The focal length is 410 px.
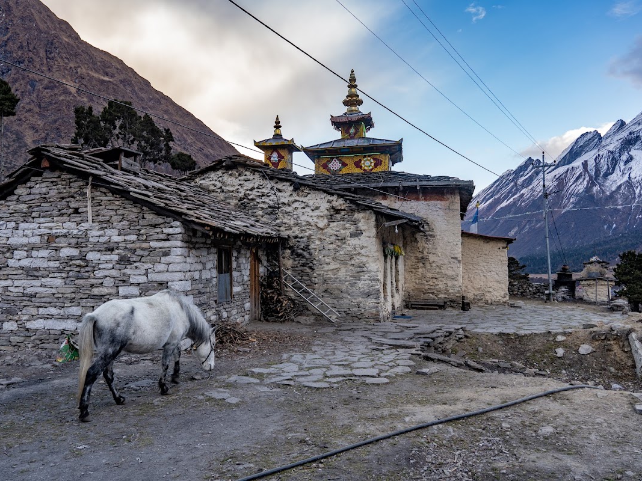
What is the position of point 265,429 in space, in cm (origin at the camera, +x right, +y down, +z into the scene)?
(-59, 200, 437)

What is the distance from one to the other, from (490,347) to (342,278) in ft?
13.9

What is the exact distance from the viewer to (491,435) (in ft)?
13.8

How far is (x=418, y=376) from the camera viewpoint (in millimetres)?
6778

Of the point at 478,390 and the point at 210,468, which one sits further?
the point at 478,390

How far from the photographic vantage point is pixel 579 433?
4.24m

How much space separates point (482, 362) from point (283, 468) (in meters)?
6.56

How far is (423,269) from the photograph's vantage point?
15895mm

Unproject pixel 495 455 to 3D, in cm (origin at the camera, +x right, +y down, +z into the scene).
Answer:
(157, 194, 379)

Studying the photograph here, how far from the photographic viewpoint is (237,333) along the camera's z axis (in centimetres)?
904

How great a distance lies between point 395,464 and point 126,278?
632 centimetres

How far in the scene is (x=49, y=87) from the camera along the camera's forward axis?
6570cm

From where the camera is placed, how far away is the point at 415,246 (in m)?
15.9

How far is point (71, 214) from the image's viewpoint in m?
8.13

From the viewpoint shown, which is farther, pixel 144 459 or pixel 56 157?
pixel 56 157

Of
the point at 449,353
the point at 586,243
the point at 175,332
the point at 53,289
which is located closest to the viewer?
the point at 175,332

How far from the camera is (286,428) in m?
4.40

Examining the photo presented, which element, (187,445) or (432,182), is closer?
(187,445)

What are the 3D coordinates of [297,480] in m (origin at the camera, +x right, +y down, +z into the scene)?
(-0.19, 1.91, 3.28)

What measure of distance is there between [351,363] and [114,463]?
4450 millimetres

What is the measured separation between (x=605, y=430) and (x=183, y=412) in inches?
180

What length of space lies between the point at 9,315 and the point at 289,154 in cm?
2213

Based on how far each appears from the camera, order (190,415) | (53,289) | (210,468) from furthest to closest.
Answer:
(53,289) → (190,415) → (210,468)
